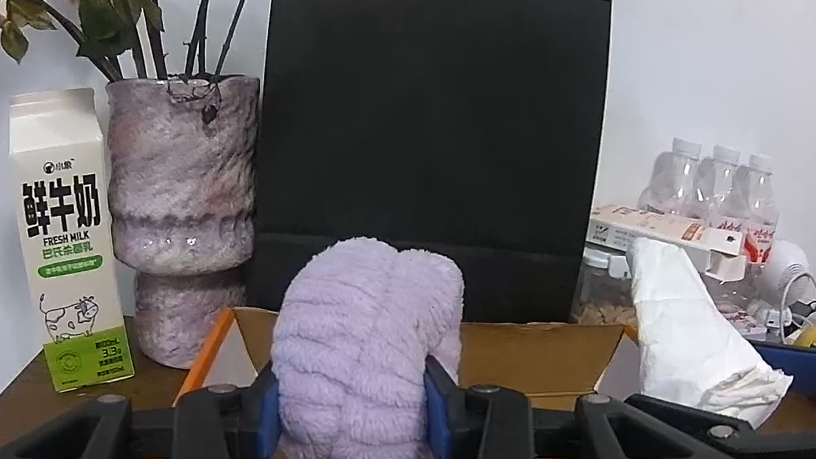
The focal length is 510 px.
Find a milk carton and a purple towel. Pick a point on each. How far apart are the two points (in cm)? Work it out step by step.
Milk carton: pixel (58, 149), depth ≈ 30.9 cm
Purple towel: pixel (363, 315), depth ≈ 13.3 cm
Difference across the image ≈ 22.7 cm
Depth difference = 30.9 - 13.3 = 17.6 cm
Total distance = √(difference across the image² + depth difference²) = √(22.7² + 17.6²) = 28.7 cm
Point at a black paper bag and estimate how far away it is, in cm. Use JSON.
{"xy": [431, 113], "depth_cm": 34.9}
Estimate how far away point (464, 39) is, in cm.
33.3
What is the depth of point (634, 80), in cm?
44.0
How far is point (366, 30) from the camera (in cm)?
33.5
